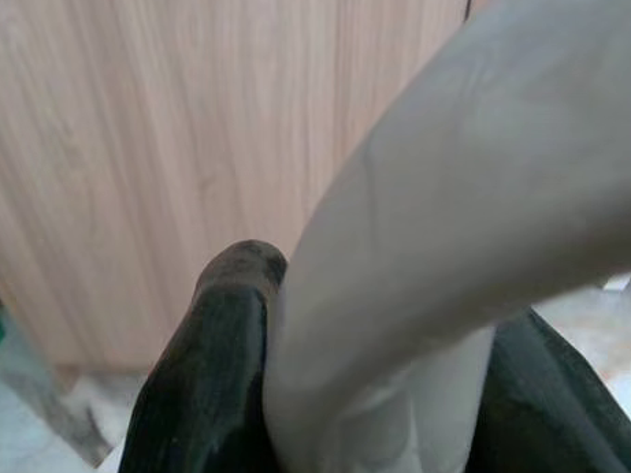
If I'm looking through this camera, how far away is the pale handle located at (498,194)? Tell me briefly.
It's about 58 millimetres away.

If I'm looking through this camera, how far away is point (99,129)? Tell me briefly.
It's about 537 millimetres away.

If I'm looking through this camera, how far away is point (460,2)? Tell me briefly.
It's about 453 millimetres away.

If I'm looking through this camera, how far away is point (34,408)? Tell me briefly.
It's about 844 millimetres away.

If I'm looking through this camera, how far away is point (572,365)? Tell me briefly.
It's about 74 millimetres away.

